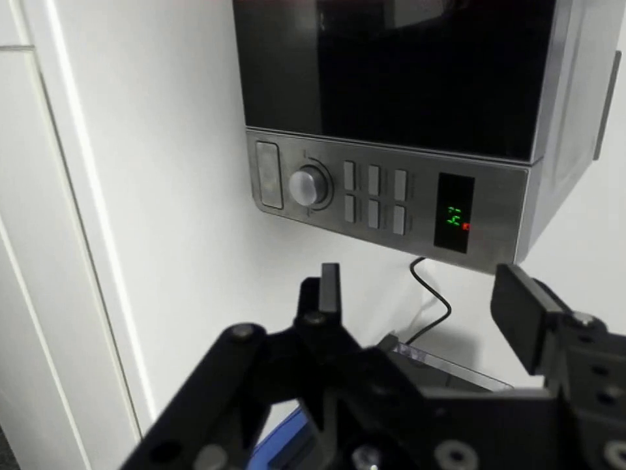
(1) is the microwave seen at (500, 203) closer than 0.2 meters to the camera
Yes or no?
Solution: No.
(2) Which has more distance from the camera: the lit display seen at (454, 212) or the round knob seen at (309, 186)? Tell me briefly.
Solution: The round knob is deeper.
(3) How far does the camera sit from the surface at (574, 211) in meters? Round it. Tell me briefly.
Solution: The depth is 0.65 meters.
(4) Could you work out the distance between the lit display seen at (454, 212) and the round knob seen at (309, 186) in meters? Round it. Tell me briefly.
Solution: ~0.12 meters
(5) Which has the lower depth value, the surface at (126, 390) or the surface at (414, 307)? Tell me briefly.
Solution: The surface at (126, 390) sits closer.
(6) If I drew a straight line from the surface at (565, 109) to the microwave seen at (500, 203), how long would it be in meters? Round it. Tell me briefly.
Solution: I get 0.07 meters.
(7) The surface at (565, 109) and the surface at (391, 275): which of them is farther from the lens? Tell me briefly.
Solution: the surface at (391, 275)
